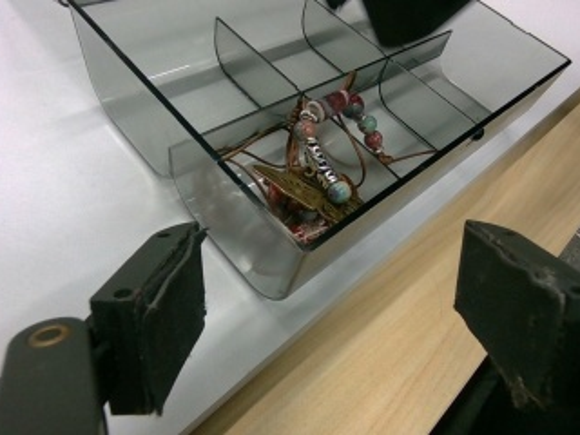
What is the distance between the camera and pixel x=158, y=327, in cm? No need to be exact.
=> I'd say 7cm.
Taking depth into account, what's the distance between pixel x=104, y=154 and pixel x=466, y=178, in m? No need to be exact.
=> roughly 0.17m
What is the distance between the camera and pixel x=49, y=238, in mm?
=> Pixel x=49, y=238 sits about 133mm away.
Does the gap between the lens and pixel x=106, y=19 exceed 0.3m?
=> nope
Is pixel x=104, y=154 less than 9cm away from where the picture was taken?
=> nope
